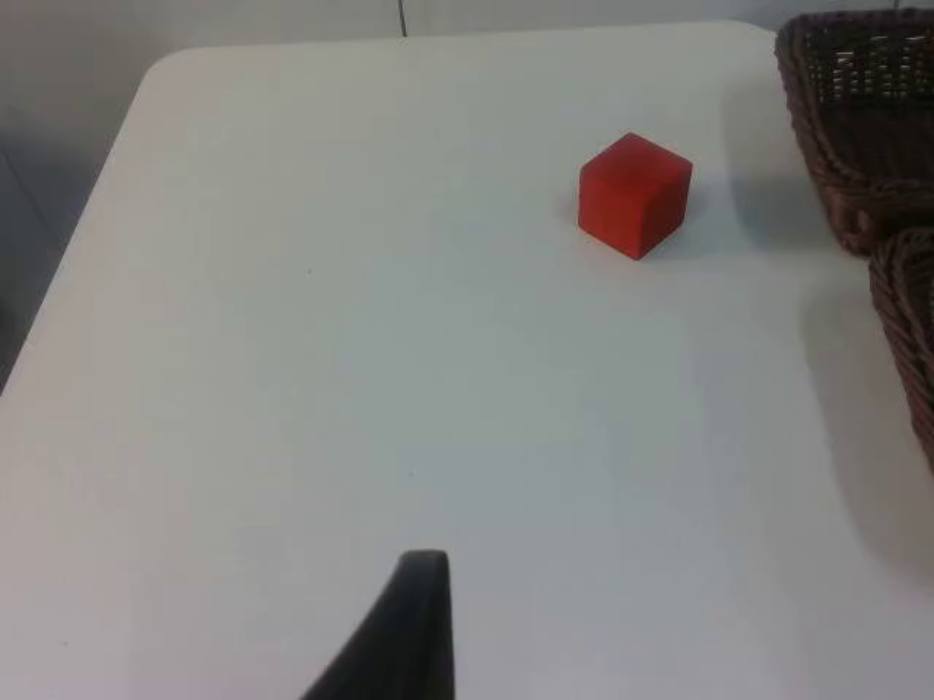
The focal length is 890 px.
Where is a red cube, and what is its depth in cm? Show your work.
Position in the image: (634, 185)
Endpoints: (581, 169), (682, 220)
Size in the image = √((682 − 581)² + (220 − 169)²) = 113 px
Actual size ≈ 7.4 cm
Depth = focal length × actual size / size in the image = 890 × 7.4 / 113 = 58.3 cm
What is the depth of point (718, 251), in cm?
56.2
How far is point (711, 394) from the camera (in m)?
0.49
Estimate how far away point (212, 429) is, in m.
0.50
